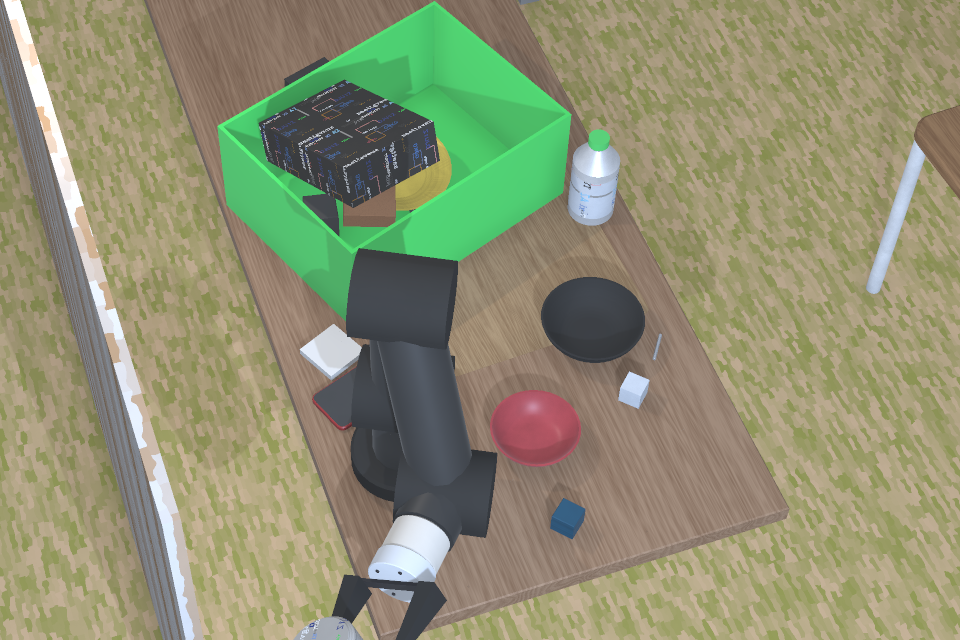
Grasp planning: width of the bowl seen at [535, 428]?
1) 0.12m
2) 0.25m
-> 1
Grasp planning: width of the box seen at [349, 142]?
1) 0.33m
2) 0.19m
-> 2
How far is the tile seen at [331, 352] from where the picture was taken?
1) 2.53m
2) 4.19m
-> 1
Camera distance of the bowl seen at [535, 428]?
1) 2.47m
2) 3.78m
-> 1
